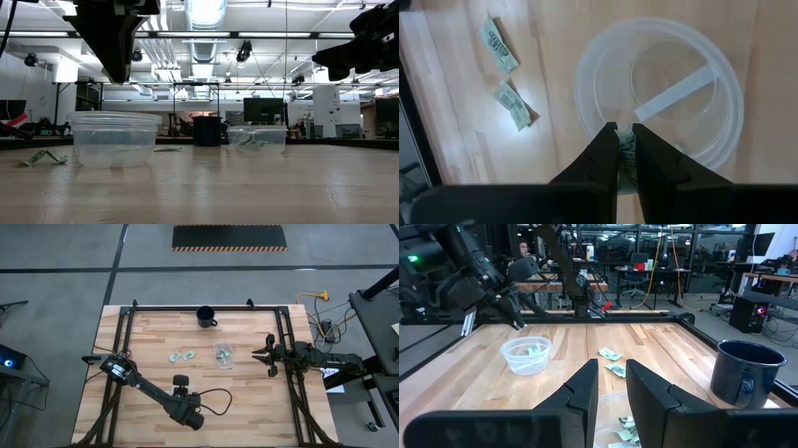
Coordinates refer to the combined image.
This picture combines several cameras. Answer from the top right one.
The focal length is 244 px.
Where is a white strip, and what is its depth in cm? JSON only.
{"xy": [672, 94], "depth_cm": 20.2}
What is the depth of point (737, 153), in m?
0.194
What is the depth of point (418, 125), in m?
0.472
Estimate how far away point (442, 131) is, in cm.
44.0
